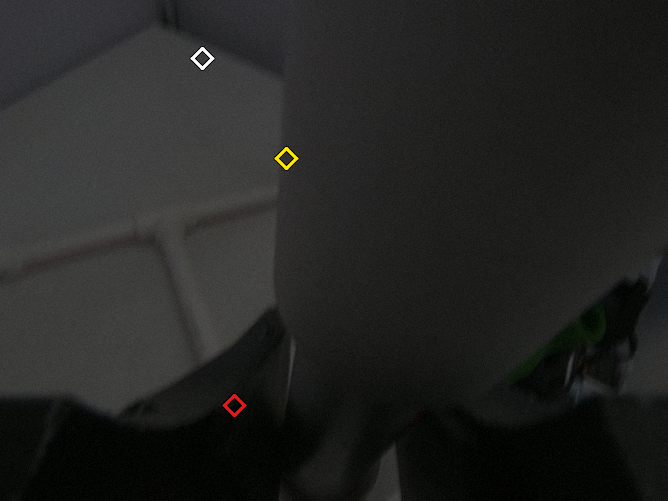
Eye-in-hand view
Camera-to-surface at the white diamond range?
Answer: Looks like 27.7 inches.
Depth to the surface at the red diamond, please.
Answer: 2.8 inches.
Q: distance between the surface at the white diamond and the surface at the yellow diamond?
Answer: Roughly 28.2 inches.
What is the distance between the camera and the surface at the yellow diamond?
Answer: Roughly 2.7 inches.
